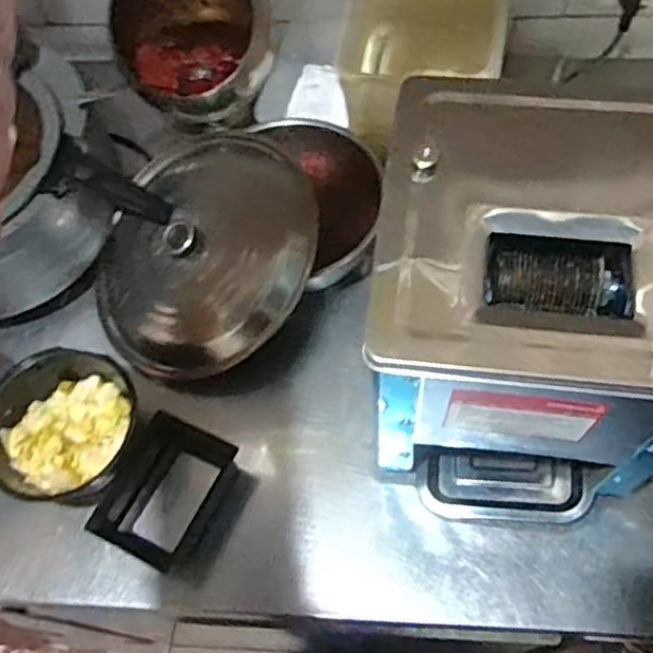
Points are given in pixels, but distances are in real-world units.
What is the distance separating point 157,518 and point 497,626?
394 millimetres

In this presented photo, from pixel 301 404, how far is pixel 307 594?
0.728 ft

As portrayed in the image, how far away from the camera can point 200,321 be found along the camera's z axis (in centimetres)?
86.1

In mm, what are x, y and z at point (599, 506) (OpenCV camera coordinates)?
(294, 195, 724)

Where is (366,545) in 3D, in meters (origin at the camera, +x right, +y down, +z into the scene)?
(0.044, 0.241, 0.745)

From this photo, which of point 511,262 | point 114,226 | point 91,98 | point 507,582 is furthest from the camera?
point 114,226

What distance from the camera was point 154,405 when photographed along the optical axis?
30.25 inches

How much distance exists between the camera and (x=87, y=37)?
1.163 meters

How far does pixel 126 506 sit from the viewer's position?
0.765m

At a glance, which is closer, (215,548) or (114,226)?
(215,548)

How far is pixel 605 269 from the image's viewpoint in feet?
1.917

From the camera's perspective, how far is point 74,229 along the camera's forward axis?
0.837m

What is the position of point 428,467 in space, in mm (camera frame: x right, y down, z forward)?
(116, 160, 768)

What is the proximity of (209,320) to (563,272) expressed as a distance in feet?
1.451

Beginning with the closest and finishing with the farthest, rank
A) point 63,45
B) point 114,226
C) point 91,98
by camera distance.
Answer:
point 91,98 < point 114,226 < point 63,45

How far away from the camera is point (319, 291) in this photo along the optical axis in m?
0.864

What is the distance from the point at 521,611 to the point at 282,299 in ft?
1.400

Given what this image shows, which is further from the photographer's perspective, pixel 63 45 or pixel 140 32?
pixel 63 45

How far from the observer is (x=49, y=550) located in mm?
762

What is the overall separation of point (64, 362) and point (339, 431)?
0.320m

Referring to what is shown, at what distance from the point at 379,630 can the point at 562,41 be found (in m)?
0.849

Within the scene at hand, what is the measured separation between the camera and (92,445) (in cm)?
78.0
